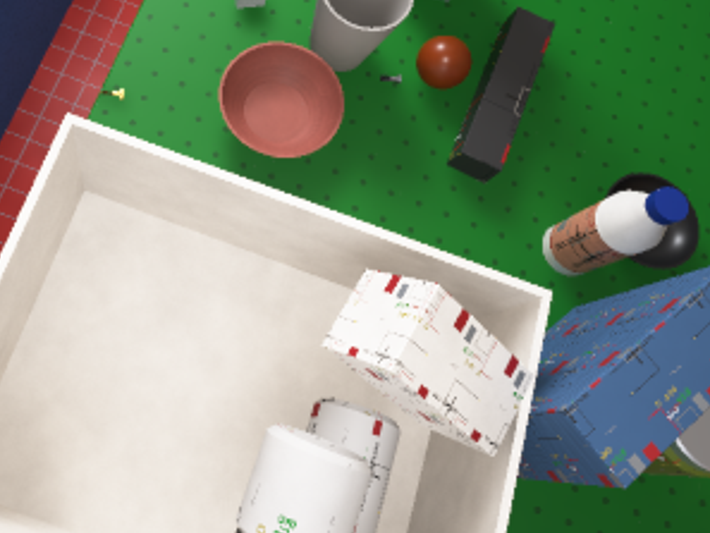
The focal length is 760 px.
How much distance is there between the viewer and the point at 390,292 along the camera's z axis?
0.562 metres

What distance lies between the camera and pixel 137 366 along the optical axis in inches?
27.06

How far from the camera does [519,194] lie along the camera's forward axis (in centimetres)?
83.9

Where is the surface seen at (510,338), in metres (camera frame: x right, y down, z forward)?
(0.121, 0.055, 0.655)

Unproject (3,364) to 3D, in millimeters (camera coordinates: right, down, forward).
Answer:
(-306, 87, 636)

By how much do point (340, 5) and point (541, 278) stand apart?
351 millimetres

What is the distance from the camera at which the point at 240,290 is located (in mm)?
729

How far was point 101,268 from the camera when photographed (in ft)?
2.283

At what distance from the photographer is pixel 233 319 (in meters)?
0.722

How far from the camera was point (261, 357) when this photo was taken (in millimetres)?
722

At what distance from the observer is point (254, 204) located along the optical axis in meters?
0.609

